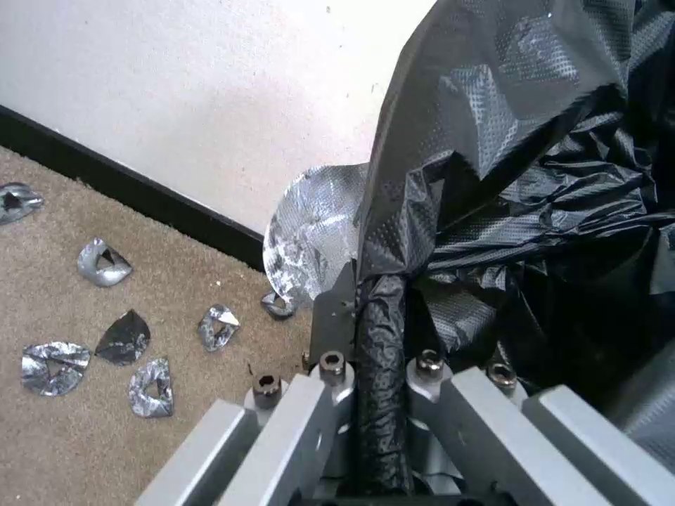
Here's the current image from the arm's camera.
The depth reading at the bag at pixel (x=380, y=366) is 102 millimetres.
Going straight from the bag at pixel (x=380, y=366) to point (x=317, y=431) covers 25 millimetres.
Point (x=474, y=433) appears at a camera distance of 81 millimetres.
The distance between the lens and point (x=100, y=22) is 414 millimetres.
